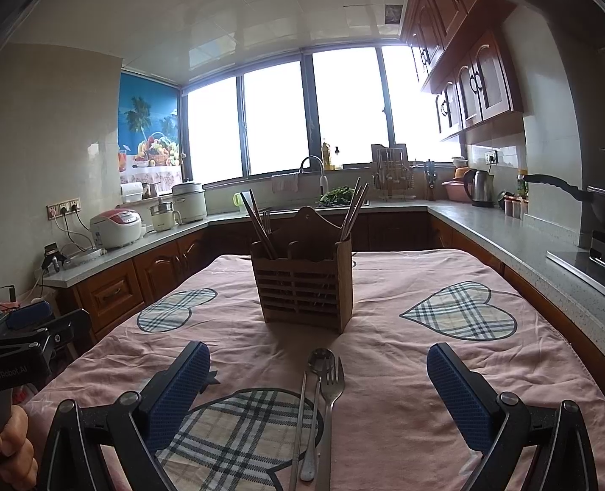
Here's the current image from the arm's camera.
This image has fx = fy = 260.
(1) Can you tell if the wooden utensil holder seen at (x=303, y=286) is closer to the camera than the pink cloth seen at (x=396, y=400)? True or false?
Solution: false
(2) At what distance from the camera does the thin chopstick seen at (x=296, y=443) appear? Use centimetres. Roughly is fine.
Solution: 19
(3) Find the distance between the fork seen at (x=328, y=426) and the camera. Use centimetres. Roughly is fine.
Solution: 21
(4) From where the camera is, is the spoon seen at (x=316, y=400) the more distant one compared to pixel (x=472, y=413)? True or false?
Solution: true
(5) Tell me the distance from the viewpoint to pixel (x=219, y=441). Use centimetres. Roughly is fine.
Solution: 20
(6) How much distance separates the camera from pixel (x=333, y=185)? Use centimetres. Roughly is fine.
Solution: 202
